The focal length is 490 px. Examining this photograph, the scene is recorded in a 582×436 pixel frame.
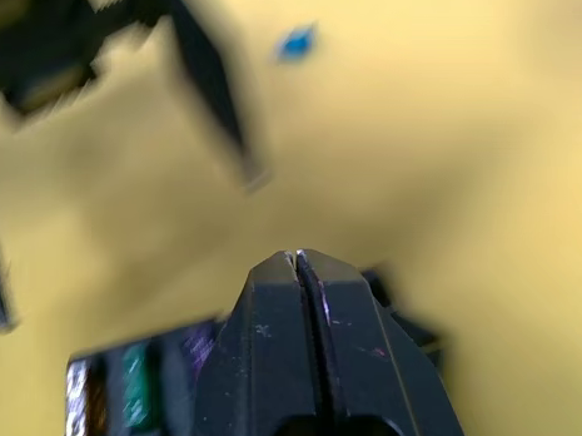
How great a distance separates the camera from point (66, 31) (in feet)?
0.474

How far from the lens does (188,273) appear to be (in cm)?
16.8

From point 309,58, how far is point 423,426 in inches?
8.01

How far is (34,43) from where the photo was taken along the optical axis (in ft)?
0.460

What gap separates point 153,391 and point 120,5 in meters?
0.118

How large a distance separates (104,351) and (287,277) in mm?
81

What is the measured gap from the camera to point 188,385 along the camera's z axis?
12.4 centimetres

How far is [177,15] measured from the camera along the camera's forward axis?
147mm

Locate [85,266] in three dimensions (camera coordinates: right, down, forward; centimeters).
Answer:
(-7.6, 1.8, 17.6)

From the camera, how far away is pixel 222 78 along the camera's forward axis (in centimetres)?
14.3

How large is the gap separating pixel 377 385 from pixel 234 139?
97 millimetres

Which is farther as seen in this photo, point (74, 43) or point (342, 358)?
point (74, 43)

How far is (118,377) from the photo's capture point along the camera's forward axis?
0.127 meters

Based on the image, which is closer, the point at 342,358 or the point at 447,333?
the point at 342,358

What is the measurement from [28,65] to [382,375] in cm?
13.9

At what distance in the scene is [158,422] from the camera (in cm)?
11.8

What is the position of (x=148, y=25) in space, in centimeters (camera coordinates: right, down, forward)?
(-4.7, -6.3, 15.9)

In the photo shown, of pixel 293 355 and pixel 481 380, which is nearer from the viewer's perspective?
pixel 293 355

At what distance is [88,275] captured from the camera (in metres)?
0.173

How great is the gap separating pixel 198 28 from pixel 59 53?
0.044 m

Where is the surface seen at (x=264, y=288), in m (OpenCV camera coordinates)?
(-0.004, 0.011, 0.074)
